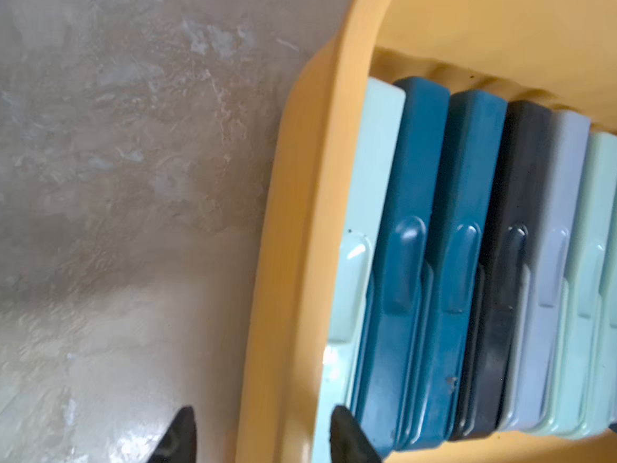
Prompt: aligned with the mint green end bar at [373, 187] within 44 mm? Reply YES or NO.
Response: NO

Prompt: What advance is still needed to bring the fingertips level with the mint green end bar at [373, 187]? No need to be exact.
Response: 5 cm

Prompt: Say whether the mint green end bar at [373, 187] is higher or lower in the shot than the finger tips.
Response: higher

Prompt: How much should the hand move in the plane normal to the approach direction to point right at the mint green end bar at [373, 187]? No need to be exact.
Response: right 3 cm / up 4 cm

